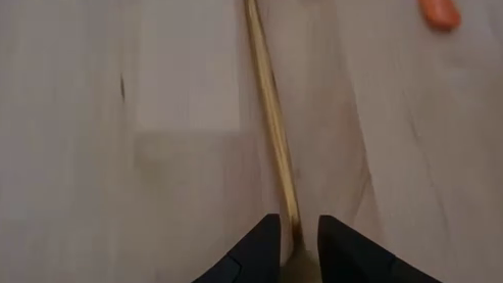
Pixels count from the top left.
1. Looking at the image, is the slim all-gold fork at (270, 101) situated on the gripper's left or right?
Hmm, left.
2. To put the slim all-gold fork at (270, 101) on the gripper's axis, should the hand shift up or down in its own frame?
Shift up.
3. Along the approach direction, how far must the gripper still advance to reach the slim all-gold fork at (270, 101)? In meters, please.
It's 0.045 m.
